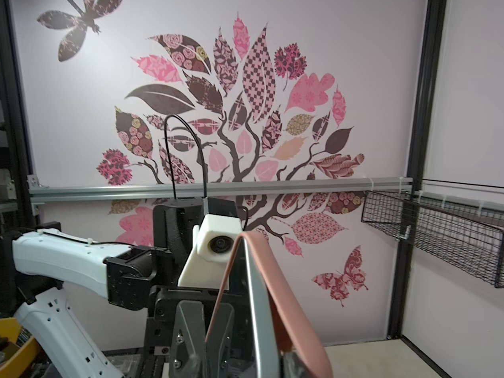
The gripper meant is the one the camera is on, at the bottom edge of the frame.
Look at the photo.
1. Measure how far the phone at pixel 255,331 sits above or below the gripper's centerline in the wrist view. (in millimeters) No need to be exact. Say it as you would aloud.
Up: twelve millimetres.
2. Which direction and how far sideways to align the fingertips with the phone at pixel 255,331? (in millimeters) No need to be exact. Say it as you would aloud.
Right: six millimetres.
